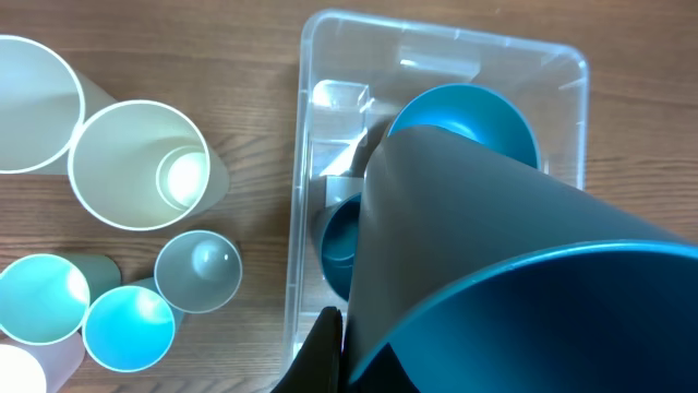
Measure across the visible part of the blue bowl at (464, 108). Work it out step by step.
Actual size ~ 13.7 cm
Edge pixels: (407, 105), (531, 132)
Size in the image = sqrt((531 - 407)**2 + (132 - 105)**2) = 127 px
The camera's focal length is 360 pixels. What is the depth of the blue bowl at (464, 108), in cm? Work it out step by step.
Distance = focal length * actual size / size in the image = 360 * 13.7 / 127 = 38.8 cm
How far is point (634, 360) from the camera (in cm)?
10.6
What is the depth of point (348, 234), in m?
0.401
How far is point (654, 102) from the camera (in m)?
0.515
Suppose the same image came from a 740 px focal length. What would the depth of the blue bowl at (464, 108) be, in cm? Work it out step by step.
Distance = focal length * actual size / size in the image = 740 * 13.7 / 127 = 79.8 cm
